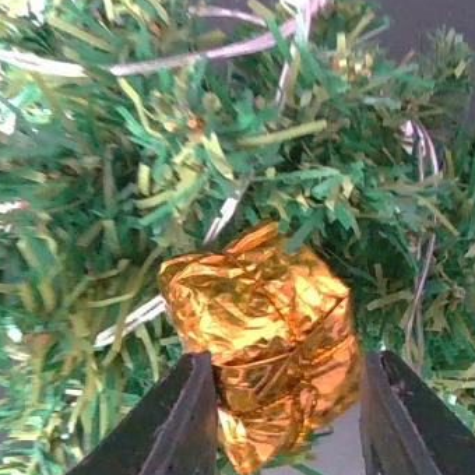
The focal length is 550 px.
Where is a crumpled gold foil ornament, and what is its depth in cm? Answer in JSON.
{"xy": [267, 334], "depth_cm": 10.4}
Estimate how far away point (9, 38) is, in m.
0.136
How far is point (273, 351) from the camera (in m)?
0.103
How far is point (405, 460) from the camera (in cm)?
6.5
